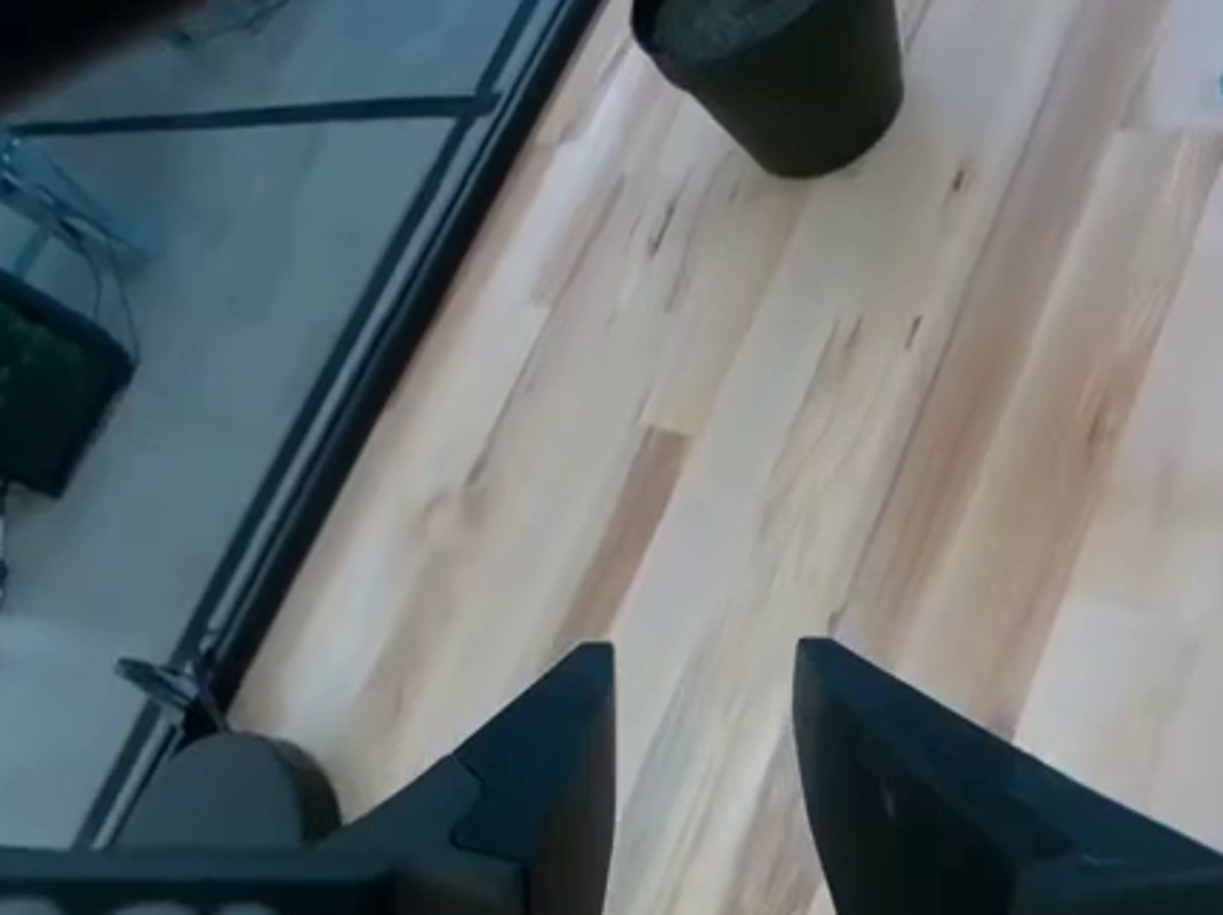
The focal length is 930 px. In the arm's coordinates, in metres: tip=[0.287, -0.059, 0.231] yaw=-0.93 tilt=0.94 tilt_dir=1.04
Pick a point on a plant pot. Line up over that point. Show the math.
Plant pot: at (799, 81)
Spot straight below the gripper: (1008, 892)
Gap right in the picture ~ -0.017 m
Gap up in the picture ~ 0.325 m
Picture right, in the arm's axes = (cos(yaw), sin(yaw)) = (cos(-0.93), sin(-0.93)) = (0.598, -0.802)
Picture up, in the arm's axes = (-sin(yaw), cos(yaw)) = (0.802, 0.598)
Move = gap right * picture right + gap up * picture up = -0.017 * (0.598, -0.802) + 0.325 * (0.802, 0.598) = (0.250, 0.208) m
Goal = tip + move = (0.287, -0.059) + (0.250, 0.208) = (0.537, 0.149) m
Length of the move = sqrt(0.250**2 + 0.208**2) = 0.325 m
Lined up before the move (within 0.02 m)? 0.325 >= 0.02, so no
